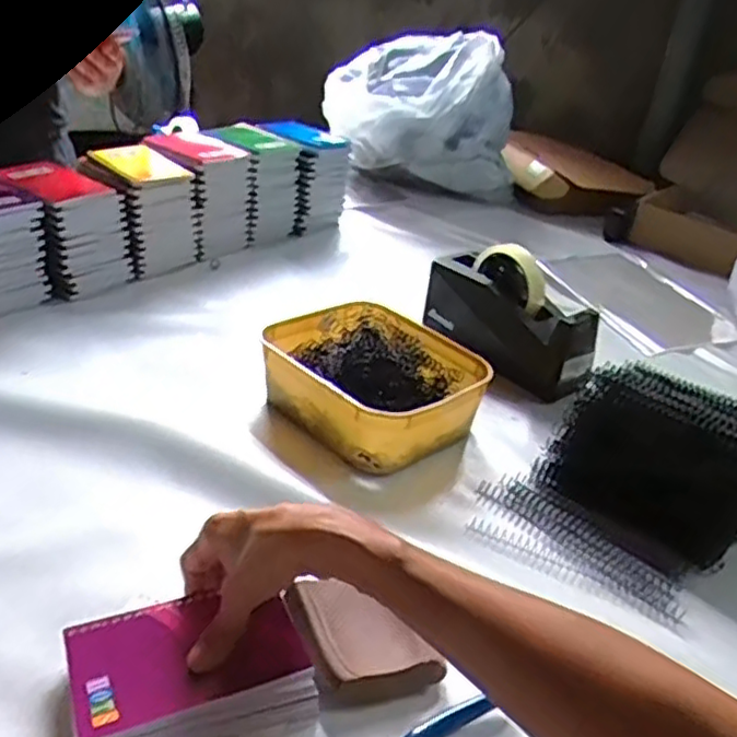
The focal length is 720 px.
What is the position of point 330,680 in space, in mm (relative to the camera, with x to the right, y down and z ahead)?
(-22, 186, 427)

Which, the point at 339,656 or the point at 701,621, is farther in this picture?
the point at 701,621

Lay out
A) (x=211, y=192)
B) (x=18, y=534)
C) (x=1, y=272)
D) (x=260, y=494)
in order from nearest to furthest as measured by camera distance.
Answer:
(x=18, y=534) → (x=260, y=494) → (x=1, y=272) → (x=211, y=192)

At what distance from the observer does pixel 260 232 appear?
1.073 meters

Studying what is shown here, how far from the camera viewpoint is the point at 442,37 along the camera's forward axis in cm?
136.4

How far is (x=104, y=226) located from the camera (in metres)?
0.865

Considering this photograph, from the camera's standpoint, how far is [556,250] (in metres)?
1.382

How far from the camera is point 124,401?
26.11 inches

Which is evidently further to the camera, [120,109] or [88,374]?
[120,109]

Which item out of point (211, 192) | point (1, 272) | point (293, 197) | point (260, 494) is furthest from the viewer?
point (293, 197)

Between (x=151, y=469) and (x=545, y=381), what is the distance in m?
0.409

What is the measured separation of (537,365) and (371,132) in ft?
2.438

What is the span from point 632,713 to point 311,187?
0.928 meters

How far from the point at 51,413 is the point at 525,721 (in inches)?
18.75

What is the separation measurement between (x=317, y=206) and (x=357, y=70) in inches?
18.38

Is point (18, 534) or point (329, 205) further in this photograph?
point (329, 205)

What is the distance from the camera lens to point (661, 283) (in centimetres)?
105.2

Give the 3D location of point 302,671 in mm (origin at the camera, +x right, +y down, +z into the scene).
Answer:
(-39, 179, 424)

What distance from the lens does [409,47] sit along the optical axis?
1418 millimetres

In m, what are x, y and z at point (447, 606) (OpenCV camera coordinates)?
(0.039, 0.117, 0.354)

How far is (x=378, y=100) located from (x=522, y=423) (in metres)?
0.803

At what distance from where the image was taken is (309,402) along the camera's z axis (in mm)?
647

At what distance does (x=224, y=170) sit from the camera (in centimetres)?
96.5
